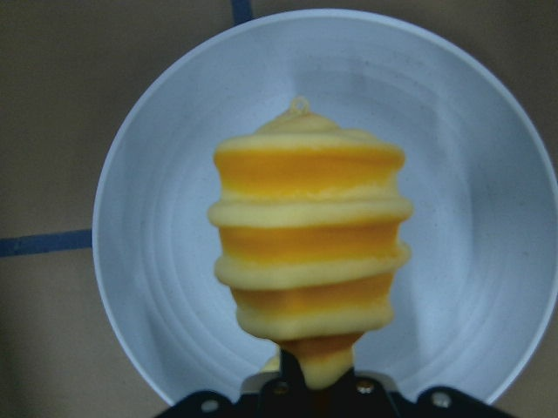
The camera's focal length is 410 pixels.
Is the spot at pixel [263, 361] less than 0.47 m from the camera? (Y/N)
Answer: Y.
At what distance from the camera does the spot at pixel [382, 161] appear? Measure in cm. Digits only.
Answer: 11.9
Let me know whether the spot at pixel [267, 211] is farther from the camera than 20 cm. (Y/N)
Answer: N.
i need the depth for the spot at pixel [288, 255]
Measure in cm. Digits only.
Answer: 11.5
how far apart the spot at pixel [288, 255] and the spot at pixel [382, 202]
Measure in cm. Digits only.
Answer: 3.1
